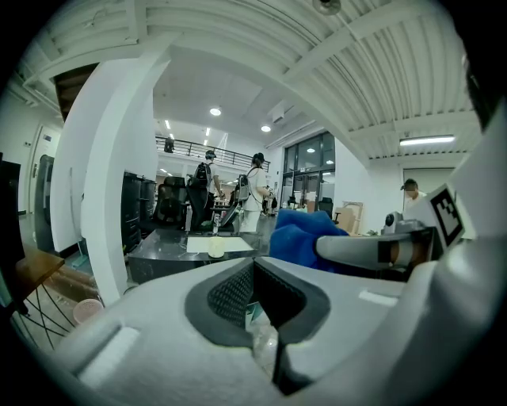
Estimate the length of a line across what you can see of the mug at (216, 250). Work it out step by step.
Physical size ≈ 11.6 cm
Endpoints: (216, 236), (216, 258)
Apparent size = 258 - 236 = 22 px
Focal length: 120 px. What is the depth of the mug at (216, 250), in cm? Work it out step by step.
Depth = focal length × physical size / apparent size = 120 × 11.6 / 22 = 63.3 cm
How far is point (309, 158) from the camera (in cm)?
582.8
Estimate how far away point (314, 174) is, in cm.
551.2
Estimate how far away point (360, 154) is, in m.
2.400
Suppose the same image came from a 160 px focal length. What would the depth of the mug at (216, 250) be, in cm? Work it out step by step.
Depth = focal length × physical size / apparent size = 160 × 11.6 / 22 = 84.4 cm
